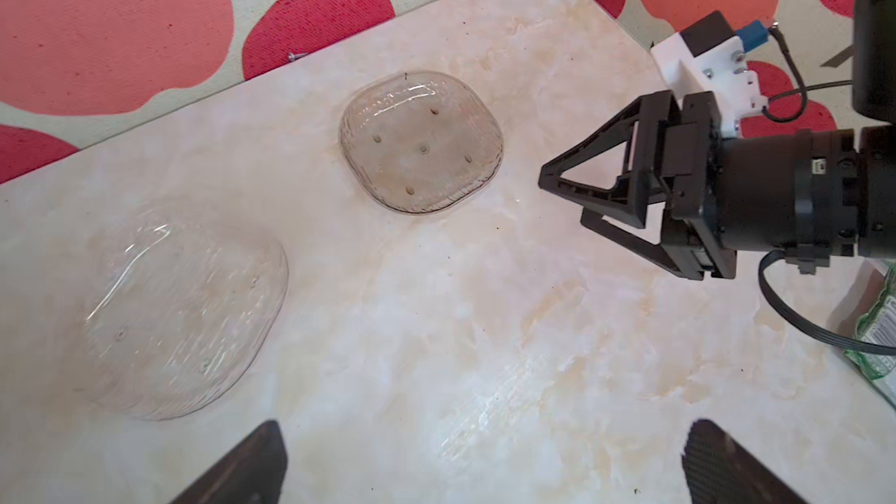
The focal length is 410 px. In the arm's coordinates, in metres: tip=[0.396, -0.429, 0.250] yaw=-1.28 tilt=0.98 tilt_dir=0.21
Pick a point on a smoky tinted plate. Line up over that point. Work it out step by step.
Smoky tinted plate: at (421, 150)
Going straight down, the gripper lands at: (445, 449)
Gap right in the image ≈ -0.033 m
Gap up in the image ≈ 0.243 m
Image right, in the arm's axes = (cos(yaw), sin(yaw)) = (cos(-1.28), sin(-1.28)) = (0.287, -0.958)
Image up, in the arm's axes = (-sin(yaw), cos(yaw)) = (0.958, 0.287)
Move = gap right × image right + gap up × image up = -0.033 × (0.287, -0.958) + 0.243 × (0.958, 0.287) = (0.223, 0.101) m
Goal = tip + move = (0.396, -0.429) + (0.223, 0.101) = (0.619, -0.328) m
Length of the move = √(0.223² + 0.101²) = 0.245 m
Lined up already (within 0.02 m)? 0.245 ≥ 0.02, so no
